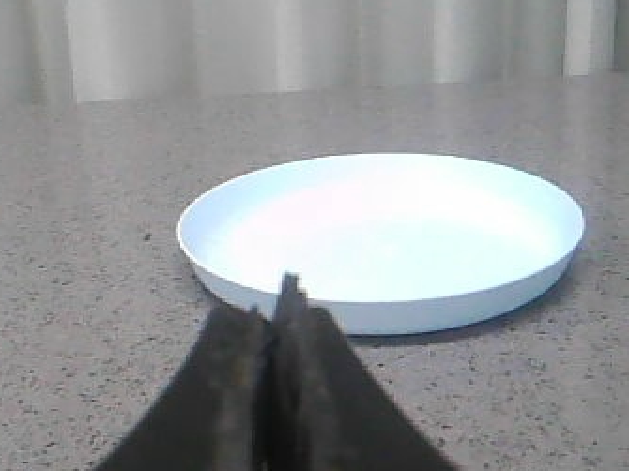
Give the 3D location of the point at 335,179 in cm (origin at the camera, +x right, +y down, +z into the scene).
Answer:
(1.2, -3.1, 51.2)

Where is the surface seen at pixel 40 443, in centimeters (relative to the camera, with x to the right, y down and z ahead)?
(-9.0, 6.8, 30.6)

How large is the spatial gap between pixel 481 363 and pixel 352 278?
0.286 feet

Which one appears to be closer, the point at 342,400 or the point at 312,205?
the point at 342,400

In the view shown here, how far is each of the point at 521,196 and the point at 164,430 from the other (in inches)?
15.68

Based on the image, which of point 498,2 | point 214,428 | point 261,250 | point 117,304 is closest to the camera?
point 214,428

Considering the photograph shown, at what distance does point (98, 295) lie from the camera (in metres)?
0.409

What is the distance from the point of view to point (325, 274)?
41.9cm

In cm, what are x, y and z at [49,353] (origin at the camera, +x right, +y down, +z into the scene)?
(-10.4, 4.6, 36.2)

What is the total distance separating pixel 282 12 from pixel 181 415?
686mm

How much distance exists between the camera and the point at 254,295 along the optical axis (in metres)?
0.370

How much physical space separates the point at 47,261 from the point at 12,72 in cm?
38.5

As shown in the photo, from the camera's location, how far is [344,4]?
761mm

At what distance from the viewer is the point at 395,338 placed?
0.363 m

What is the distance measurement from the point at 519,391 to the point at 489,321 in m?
0.051

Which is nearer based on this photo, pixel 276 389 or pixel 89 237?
pixel 276 389

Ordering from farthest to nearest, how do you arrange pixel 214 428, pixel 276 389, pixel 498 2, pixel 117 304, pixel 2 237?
pixel 498 2, pixel 2 237, pixel 117 304, pixel 276 389, pixel 214 428

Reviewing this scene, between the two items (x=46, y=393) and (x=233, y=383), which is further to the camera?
(x=46, y=393)

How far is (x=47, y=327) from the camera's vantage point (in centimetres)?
38.2

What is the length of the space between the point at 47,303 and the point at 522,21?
20.11 inches

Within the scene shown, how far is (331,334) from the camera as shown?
0.113m

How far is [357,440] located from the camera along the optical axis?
0.285 feet

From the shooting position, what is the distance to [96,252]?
45.5 cm
